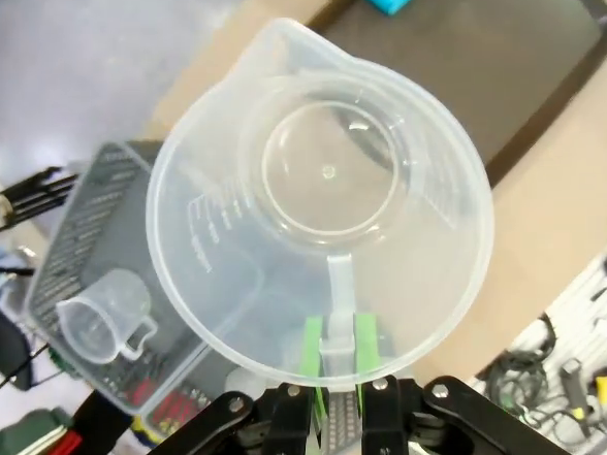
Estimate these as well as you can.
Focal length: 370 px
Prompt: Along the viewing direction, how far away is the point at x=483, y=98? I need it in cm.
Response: 40.0

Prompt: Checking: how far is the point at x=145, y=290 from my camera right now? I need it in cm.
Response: 50.7

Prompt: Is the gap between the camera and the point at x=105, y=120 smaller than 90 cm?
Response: no

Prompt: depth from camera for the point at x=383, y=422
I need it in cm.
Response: 8.3

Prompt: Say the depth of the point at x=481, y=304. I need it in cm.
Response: 47.7

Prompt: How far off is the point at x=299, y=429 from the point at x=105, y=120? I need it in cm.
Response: 160.2

